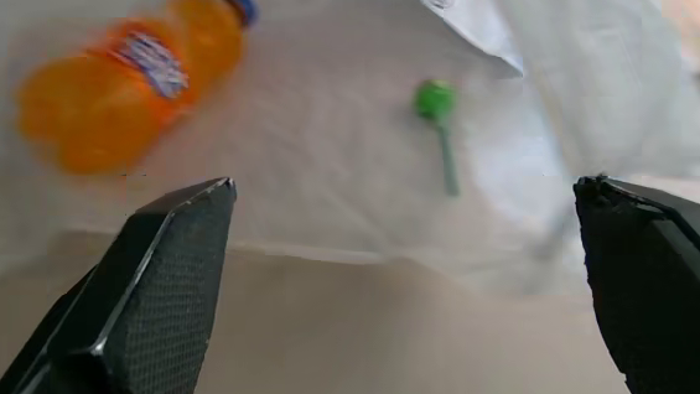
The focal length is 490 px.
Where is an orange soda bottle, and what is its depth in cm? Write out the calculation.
Pixel: (130, 87)
Edge pixels: (109, 27), (168, 129)
Size in the image = sqrt((168 - 109)^2 + (129 - 27)^2) = 118 px
Actual size ≈ 5.7 cm
Distance from the camera = focal length * actual size / size in the image = 490 * 5.7 / 118 = 23.7 cm
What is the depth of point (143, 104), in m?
0.23
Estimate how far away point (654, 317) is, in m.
0.07
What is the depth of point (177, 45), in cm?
24.8
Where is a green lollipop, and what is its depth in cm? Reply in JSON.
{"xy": [434, 103], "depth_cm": 27.4}
